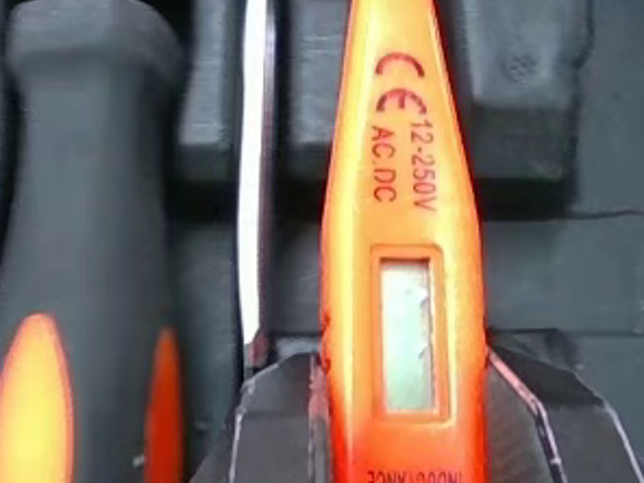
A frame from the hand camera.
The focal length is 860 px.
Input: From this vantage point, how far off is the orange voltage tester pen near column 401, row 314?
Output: The camera is 92 millimetres from the orange voltage tester pen near column 401, row 314.
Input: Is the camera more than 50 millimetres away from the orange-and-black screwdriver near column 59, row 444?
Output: yes
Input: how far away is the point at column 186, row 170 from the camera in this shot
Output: 120 millimetres or so.
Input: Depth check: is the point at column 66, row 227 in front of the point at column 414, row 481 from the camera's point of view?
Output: no
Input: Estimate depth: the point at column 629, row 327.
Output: 124 millimetres.
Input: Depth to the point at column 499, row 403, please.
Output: Approximately 84 millimetres.
